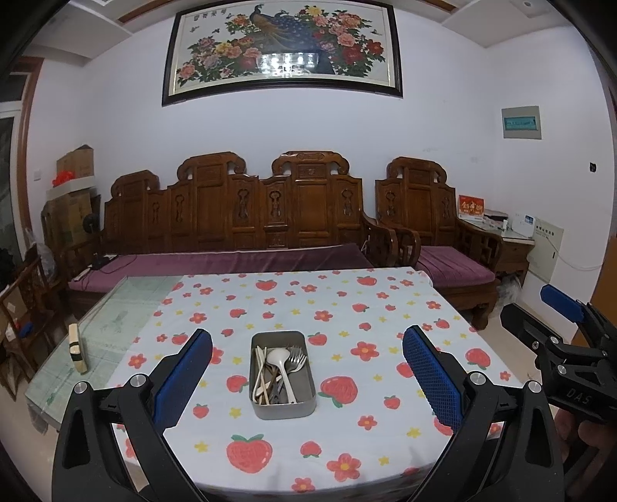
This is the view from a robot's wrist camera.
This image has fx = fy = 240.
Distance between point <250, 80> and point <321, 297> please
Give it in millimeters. 1536 millimeters
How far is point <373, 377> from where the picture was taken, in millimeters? 469 millimeters
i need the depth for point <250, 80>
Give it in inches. 49.9 inches
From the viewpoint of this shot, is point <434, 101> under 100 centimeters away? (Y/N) N
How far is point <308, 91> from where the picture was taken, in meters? 1.338 meters
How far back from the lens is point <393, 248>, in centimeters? 104.5 centimeters
